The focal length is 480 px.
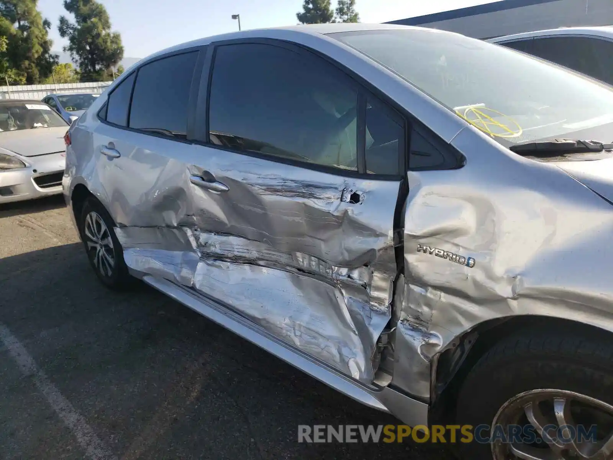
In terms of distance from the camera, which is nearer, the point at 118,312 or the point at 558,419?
the point at 558,419

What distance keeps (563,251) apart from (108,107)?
3.35m

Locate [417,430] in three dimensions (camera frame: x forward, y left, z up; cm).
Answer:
(195, -45, -81)

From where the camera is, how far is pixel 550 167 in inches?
57.7

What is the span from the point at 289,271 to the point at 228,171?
60 cm

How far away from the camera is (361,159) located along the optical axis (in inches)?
74.3

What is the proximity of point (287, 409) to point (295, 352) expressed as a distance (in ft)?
1.39

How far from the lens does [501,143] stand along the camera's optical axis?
162 cm

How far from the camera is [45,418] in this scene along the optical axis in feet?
8.09

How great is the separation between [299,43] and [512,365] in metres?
1.63

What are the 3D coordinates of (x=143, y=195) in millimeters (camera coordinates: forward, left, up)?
(3002, 1017, 214)

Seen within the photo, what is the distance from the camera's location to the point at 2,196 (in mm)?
6176

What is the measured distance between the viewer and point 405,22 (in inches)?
910

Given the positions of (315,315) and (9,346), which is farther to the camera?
(9,346)

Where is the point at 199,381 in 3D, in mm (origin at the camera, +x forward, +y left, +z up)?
(2666, 592, -844)

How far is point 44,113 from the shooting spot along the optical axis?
7.96 meters

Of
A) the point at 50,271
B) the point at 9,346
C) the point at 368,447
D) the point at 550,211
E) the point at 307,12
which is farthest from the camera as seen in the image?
the point at 307,12

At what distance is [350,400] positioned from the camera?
8.01 feet

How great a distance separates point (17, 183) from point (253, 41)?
16.7 ft

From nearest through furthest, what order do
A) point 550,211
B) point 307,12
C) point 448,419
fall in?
1. point 550,211
2. point 448,419
3. point 307,12

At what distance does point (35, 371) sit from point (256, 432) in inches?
59.5

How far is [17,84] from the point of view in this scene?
114ft
